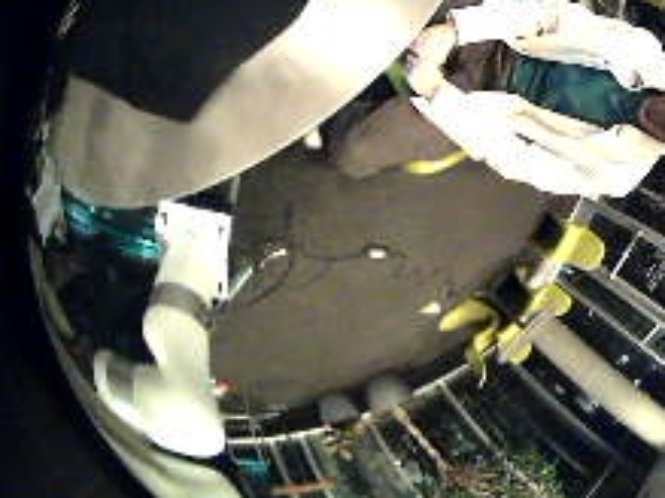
[request] Work out how far the surface at x=484, y=34 is from the camera's viewpoint. In centimeters, please. Roughly is fine.
[reply] around 29 centimetres
[request] 120 centimetres: is the surface at x=460, y=144 farther than that from the camera? Return a boolean.
[reply] false
[request] Work out how far the surface at x=466, y=101 is from the surface at x=614, y=238. In centimeters, please. Roughly is fine.
[reply] around 394 centimetres
[request] Tell me whether the surface at x=396, y=211 is closer to the camera than the surface at x=466, y=101. Return a boolean.
[reply] false
[request] The surface at x=484, y=34 from the surface at x=572, y=104, distance (centimeters)? Roughly is fine.
[reply] around 28 centimetres
[request] For the log: distance between the surface at x=560, y=299 and the surface at x=396, y=211 (centimeters)? Roughly is fine.
[reply] around 244 centimetres
[request] which is nearer, the surface at x=572, y=104 or the surface at x=560, y=299
[reply] the surface at x=572, y=104
